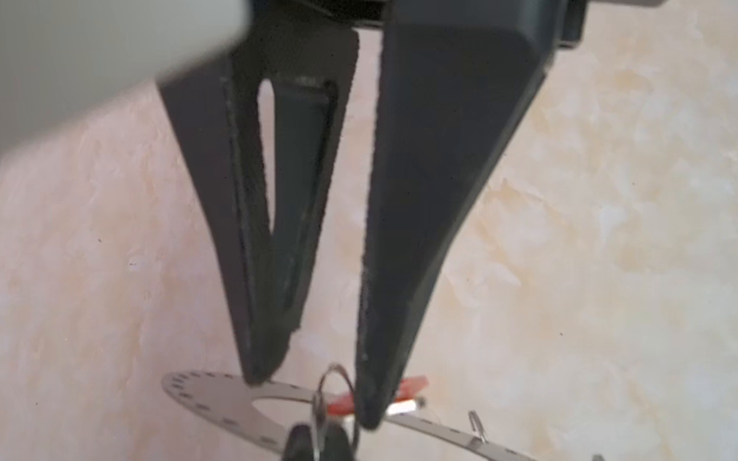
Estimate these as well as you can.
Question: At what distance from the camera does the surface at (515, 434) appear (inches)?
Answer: 12.6in

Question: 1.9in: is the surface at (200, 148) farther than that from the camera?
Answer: yes

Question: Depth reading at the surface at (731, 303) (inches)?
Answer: 11.8in

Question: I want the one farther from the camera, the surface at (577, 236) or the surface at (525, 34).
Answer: the surface at (577, 236)

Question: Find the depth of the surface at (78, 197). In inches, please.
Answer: 19.1in

